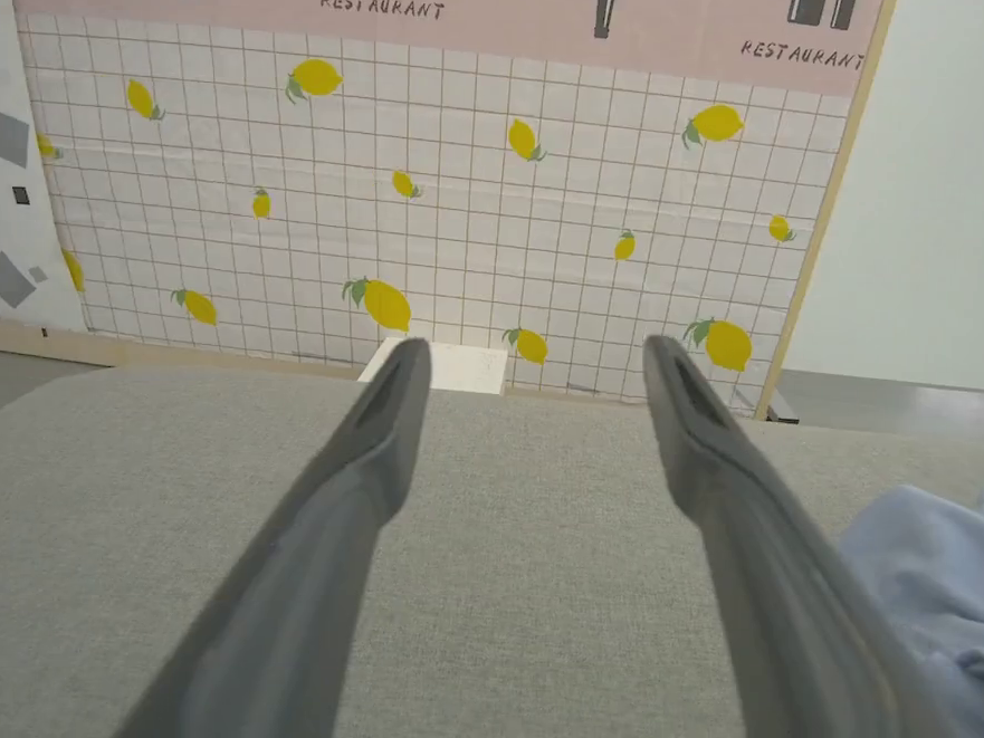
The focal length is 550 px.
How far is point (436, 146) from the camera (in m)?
0.84
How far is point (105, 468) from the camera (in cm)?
32.6
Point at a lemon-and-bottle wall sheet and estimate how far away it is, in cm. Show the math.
Pixel: (479, 237)
Edge pixels: (47, 165), (805, 256)
Apparent span = √((805 − 47)² + (256 − 165)²) = 763 px
Real span ≈ 125.2 cm
Depth = focal length × real span / apparent span = 550 × 125.2 / 763 = 90.2 cm
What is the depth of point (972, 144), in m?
0.95
